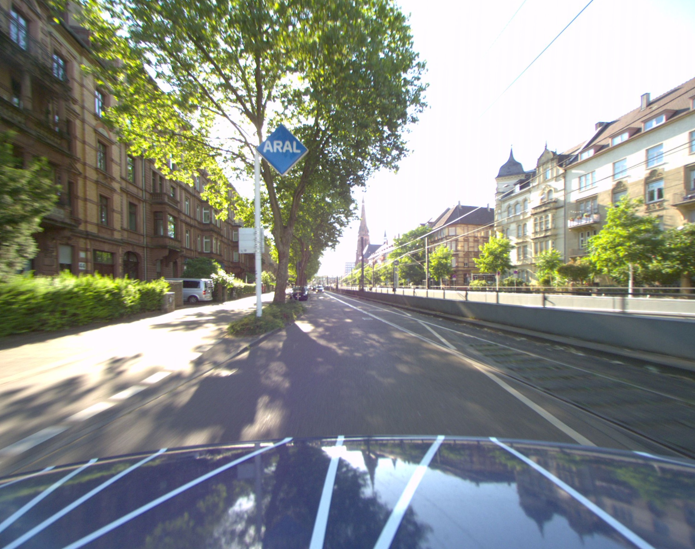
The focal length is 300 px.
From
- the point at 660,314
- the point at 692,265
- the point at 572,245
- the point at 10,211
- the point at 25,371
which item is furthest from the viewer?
the point at 572,245

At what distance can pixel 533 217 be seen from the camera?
142 ft

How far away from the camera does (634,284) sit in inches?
1062

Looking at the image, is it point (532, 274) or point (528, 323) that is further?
point (532, 274)

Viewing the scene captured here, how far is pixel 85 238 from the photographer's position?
17.5 m

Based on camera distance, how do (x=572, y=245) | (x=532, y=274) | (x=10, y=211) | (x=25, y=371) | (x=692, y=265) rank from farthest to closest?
(x=532, y=274), (x=572, y=245), (x=692, y=265), (x=10, y=211), (x=25, y=371)

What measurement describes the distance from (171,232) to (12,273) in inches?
827

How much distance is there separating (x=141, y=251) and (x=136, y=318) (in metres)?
13.6

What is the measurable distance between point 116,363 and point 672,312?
18.5 meters

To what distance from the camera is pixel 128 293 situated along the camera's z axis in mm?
11972

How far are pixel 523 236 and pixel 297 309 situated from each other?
43541 mm

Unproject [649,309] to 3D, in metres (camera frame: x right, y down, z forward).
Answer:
(12.56, 1.48, 12.52)

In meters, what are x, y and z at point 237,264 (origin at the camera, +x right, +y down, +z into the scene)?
(-19.93, -1.58, 52.87)

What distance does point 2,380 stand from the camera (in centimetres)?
499

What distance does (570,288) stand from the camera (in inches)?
1235

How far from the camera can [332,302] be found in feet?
88.7

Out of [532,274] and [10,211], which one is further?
[532,274]

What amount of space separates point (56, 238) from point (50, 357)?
1186 cm

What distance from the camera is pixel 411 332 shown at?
9939 mm

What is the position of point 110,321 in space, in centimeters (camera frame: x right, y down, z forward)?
(-890, 178, 1084)

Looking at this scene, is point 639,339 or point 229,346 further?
point 229,346

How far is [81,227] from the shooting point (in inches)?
689

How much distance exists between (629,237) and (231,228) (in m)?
50.5
